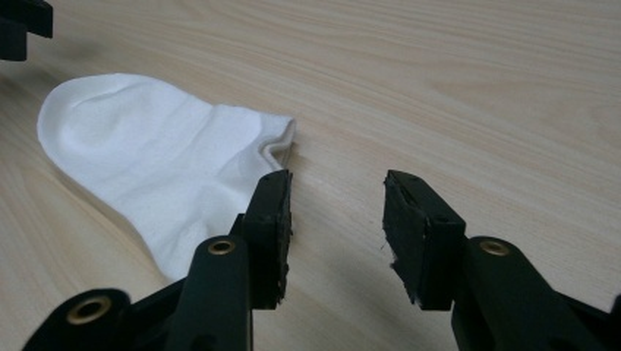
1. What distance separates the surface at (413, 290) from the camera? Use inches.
2.9
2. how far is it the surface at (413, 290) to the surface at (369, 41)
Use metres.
0.184
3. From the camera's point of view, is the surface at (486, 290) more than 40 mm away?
Yes
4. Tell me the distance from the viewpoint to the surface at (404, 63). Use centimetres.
19.7
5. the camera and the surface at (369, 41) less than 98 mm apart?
No
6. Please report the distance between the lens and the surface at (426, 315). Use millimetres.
118
